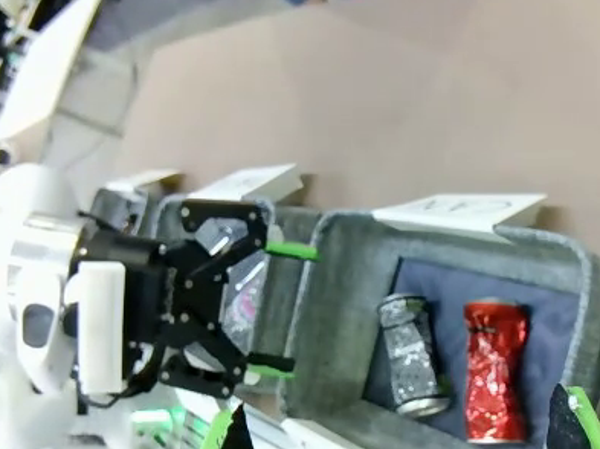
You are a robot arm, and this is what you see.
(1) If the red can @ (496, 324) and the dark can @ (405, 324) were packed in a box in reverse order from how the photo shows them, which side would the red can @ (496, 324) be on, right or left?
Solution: left
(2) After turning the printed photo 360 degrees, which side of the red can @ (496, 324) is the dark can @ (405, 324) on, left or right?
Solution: left
